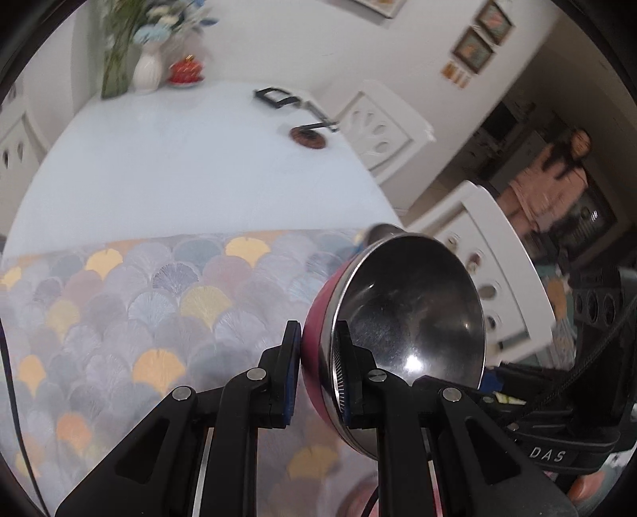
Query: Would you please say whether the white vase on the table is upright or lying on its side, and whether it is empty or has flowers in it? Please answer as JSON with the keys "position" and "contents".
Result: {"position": "upright", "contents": "flowers"}
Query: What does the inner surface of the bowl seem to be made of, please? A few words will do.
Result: Shiny metal, likely stainless steel
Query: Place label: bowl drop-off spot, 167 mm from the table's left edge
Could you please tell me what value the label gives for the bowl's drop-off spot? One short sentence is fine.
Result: The label gives 167 mm from the table's left edge.
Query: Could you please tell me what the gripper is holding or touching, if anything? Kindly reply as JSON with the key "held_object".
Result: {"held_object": "bowl with a pink outside and a shiny metallic inside"}
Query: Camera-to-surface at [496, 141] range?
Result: 3.069m
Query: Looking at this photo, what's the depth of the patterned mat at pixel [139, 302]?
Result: 0.217m
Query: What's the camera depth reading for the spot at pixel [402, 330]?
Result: 0.163m
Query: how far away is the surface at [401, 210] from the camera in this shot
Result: 1.816m
